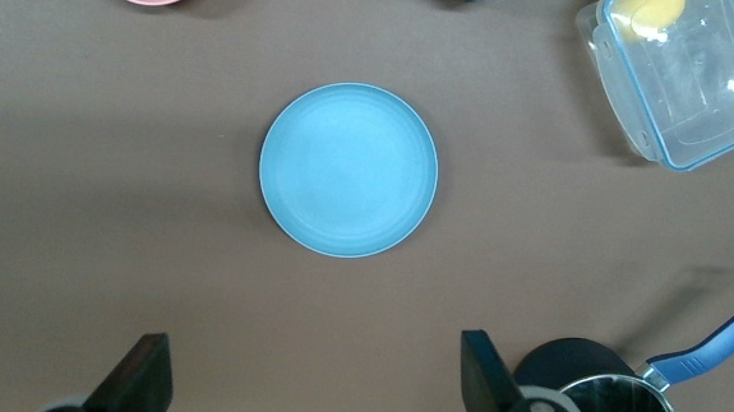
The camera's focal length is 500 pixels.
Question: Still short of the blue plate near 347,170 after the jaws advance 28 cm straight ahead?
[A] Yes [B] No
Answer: A

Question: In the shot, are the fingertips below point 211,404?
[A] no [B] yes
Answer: A

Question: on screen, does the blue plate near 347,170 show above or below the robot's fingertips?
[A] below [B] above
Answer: B

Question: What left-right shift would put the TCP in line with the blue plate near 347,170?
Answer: 1.2 cm to the right

